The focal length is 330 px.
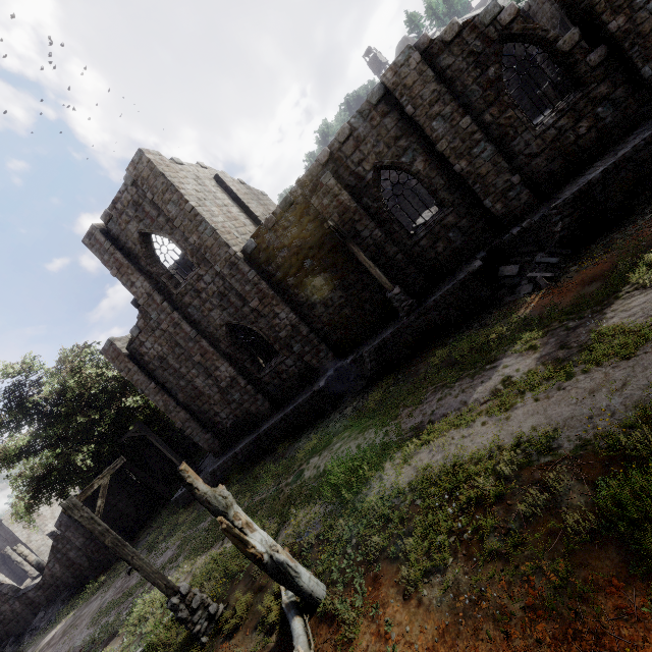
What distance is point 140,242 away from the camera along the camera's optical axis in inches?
630

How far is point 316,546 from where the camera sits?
7.91 meters

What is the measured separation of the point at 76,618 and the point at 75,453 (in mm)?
8095

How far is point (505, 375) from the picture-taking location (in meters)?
7.85

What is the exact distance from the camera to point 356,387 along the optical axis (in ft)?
47.5

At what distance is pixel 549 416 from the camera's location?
5980 millimetres

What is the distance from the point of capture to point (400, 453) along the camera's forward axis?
8375 mm

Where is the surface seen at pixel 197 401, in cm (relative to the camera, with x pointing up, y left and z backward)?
(-438, 743, -1880)

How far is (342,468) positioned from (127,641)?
9.84m

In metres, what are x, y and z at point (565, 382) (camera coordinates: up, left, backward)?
(-1.10, -4.69, -6.37)

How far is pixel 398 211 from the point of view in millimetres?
26141

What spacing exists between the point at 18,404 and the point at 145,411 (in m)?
6.82

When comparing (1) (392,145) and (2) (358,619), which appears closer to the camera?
(2) (358,619)

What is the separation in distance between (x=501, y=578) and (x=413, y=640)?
1.59 meters

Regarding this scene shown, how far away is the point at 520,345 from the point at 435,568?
546 centimetres

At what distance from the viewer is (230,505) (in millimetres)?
6379

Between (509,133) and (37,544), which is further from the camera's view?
(37,544)

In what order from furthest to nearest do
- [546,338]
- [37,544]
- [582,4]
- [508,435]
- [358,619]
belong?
[37,544] → [582,4] → [546,338] → [508,435] → [358,619]

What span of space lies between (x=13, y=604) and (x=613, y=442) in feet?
120

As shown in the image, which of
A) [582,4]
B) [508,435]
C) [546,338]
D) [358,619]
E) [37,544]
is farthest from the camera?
[37,544]

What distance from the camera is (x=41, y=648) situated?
1697 centimetres

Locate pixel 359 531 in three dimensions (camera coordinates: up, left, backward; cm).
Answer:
(-448, -72, -711)
